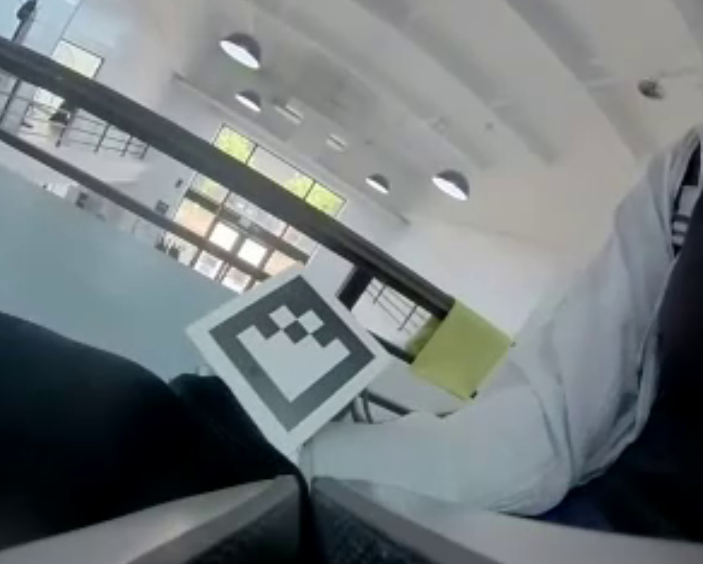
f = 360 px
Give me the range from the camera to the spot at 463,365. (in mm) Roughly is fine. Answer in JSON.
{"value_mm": 1173}
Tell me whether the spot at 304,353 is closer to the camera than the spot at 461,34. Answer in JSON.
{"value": true}
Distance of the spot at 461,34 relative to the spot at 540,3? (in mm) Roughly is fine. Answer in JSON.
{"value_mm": 1036}
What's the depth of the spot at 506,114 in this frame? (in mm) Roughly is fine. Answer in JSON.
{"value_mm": 4157}
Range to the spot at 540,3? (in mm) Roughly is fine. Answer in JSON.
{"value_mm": 2626}
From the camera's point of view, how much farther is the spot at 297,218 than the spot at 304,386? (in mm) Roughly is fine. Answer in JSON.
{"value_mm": 786}
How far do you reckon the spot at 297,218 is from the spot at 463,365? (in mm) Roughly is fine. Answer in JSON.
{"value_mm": 716}
